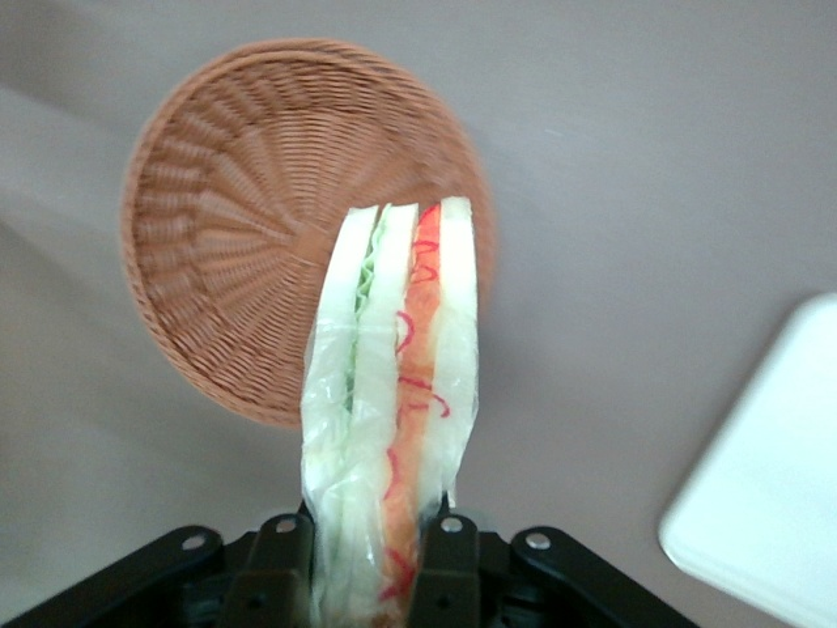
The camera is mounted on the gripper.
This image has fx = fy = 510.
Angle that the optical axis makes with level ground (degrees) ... 79
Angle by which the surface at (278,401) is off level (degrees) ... 56
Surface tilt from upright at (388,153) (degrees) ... 88
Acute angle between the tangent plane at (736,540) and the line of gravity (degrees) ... 89
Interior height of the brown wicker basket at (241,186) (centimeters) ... 4.6
